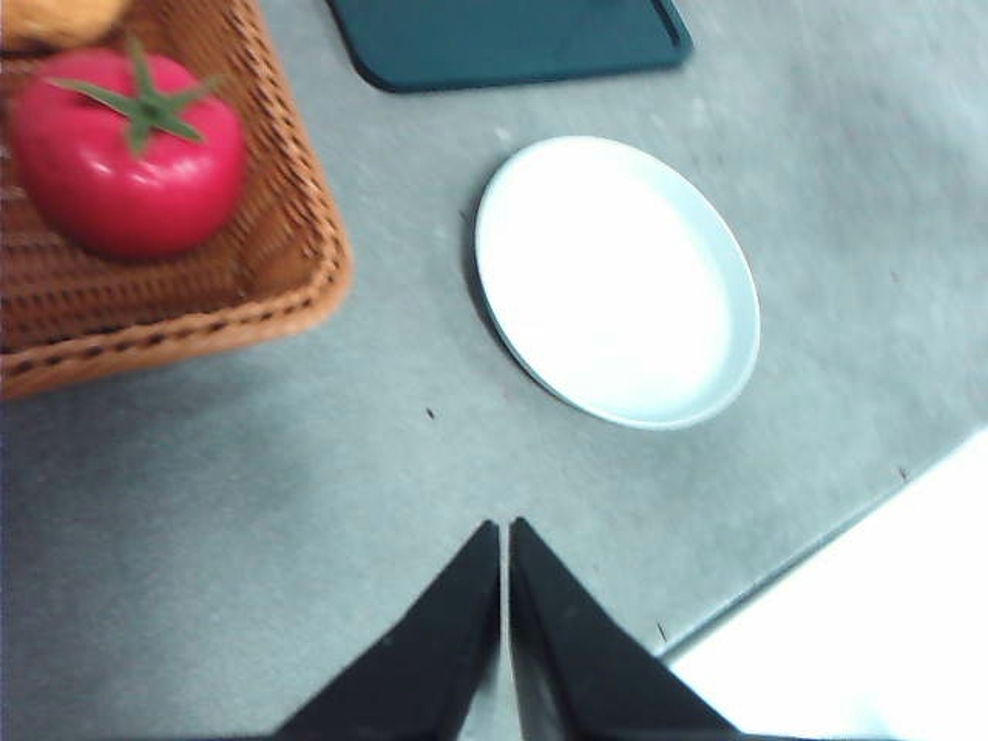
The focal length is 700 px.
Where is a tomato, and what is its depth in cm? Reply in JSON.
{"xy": [125, 147], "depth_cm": 24.9}
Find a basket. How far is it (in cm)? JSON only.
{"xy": [84, 317], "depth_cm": 29.2}
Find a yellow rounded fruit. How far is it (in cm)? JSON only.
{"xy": [36, 23], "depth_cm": 28.9}
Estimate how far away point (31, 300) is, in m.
0.285
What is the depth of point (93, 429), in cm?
28.6
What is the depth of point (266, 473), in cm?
30.7
